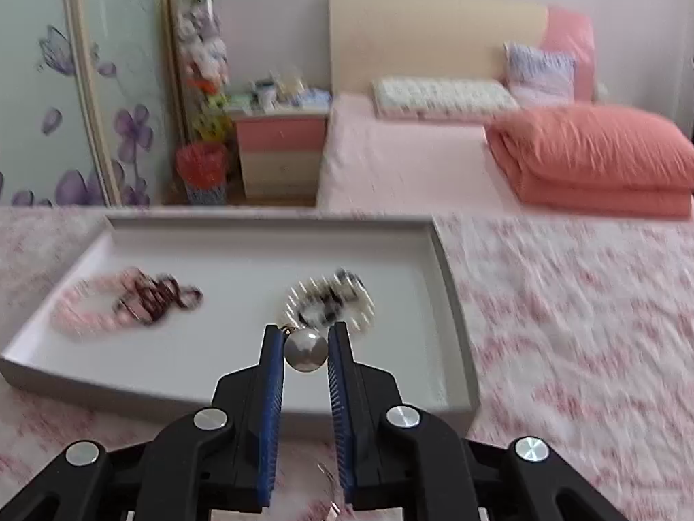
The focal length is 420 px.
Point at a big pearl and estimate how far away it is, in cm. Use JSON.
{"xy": [305, 347], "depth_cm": 12.0}
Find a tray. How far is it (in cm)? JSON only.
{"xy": [161, 372], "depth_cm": 26.8}
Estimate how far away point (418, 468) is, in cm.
6.4
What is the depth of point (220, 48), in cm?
198.6
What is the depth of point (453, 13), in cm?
185.3
